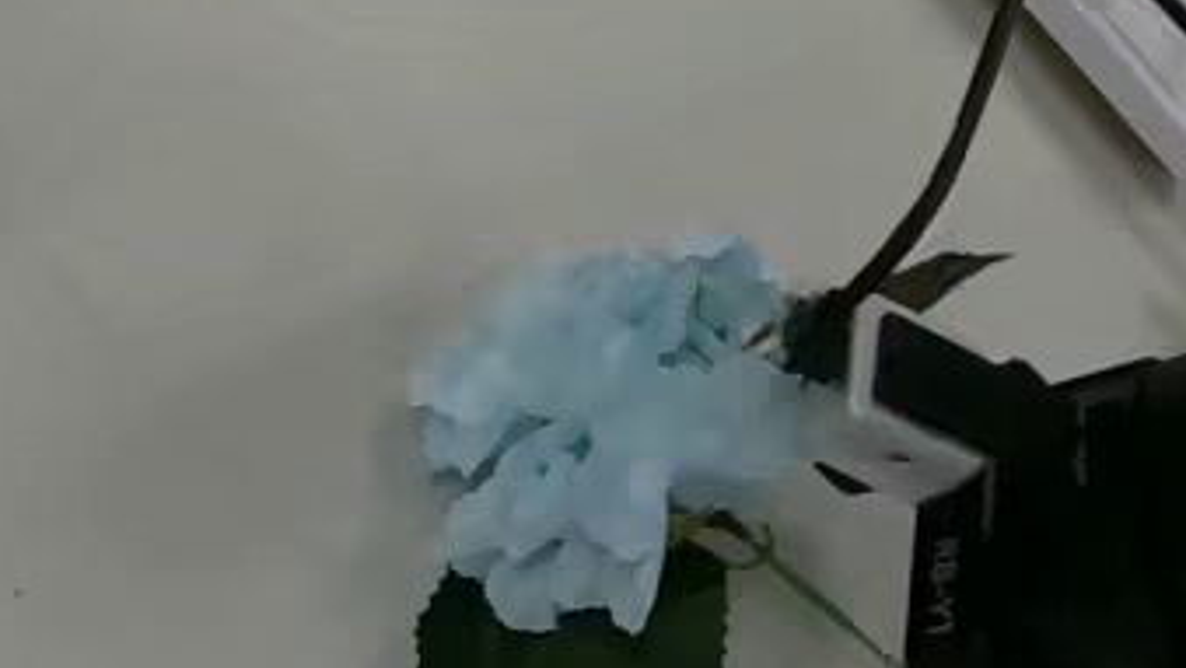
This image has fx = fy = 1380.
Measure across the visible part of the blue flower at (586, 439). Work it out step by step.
Actual size ≈ 12.8 cm
Edge pixels: (458, 568), (762, 264)
Size in pixels = √((762 − 458)² + (568 − 264)²) = 430 px
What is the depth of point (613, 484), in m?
0.362
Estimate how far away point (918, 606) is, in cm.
37.1
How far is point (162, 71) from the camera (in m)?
0.433
